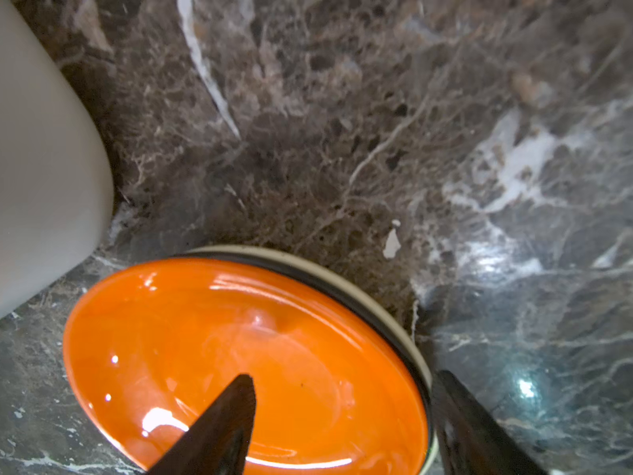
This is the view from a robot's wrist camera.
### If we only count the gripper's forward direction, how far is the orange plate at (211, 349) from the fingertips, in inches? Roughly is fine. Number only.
1

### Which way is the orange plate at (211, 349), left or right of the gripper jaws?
left

